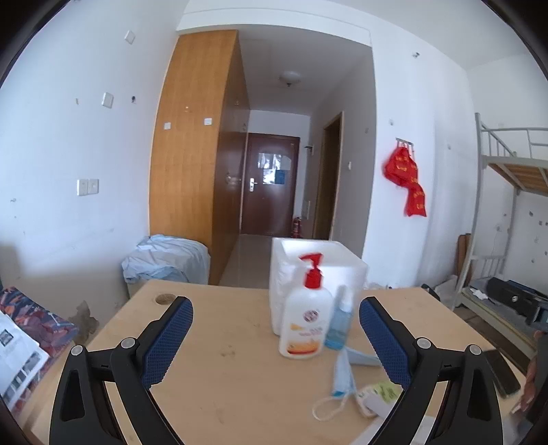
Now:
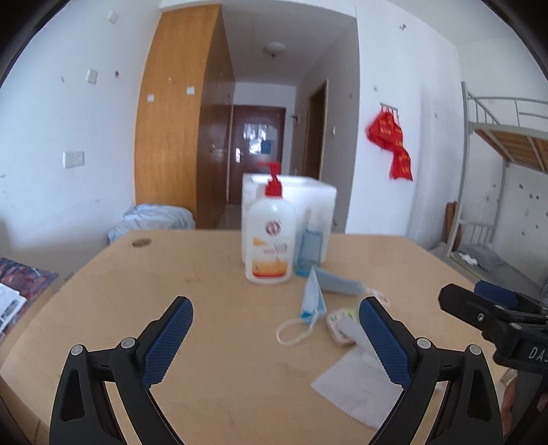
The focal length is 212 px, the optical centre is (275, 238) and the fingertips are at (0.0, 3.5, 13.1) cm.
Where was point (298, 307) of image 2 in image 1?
[330, 384]
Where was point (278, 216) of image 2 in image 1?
[316, 306]
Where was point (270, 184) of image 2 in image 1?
[309, 275]
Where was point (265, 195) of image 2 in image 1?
[305, 286]
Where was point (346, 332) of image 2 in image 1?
[371, 408]
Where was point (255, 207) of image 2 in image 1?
[294, 295]
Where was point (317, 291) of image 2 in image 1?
[348, 372]
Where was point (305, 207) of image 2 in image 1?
[337, 286]
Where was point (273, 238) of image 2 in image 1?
[310, 323]
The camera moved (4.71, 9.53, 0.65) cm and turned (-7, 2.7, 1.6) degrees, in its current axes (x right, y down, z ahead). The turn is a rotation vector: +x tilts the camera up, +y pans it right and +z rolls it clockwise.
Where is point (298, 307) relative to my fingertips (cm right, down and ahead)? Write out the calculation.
Match in image 1: (330, 384)
Lens distortion: too large to triangulate
Estimated depth ≈ 30.5 cm
Right of the camera ≈ 3.5 cm
Down from the camera ≈ 10.4 cm
Offset = (right, down, depth) - fingertips = (3.5, 10.4, 30.5) - (0.0, 3.5, 13.1) = (3.5, 6.9, 17.4) cm
If I closed now, would that point be between the fingertips? no
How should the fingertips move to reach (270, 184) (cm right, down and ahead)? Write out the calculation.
Match in image 1: (309, 275)
Lens distortion: small
With the camera's turn undone = (309, 275) rotated by (7, -2.7, -1.6) degrees = (299, 248)
Disparity in y = 248 - 184 = 64 px
Pixels from centre = 248 - 238 = 10 px
Depth = (focal length * move down - pixels from centre * move ahead) / disparity = (212 * 9.53 - 10 * 0.65) / 64 = (2020.36 - 6.5) / 64 = 2013.86 / 64 = 31.5 cm
Right of the camera = (x - centre x) * depth / focal length = (270 - 275) * 31.5 / 212 = -0.7 cm
Down from the camera = (y - centre y) * depth / focal length = (184 - 238) * 31.5 / 212 = -8.0 cm
Offset = (right, down, depth) - fingertips = (-0.7, -8.0, 31.5) - (0.0, 3.5, 13.1) = (-0.7, -11.5, 18.4) cm
If I closed now, would that point be between the fingertips? no
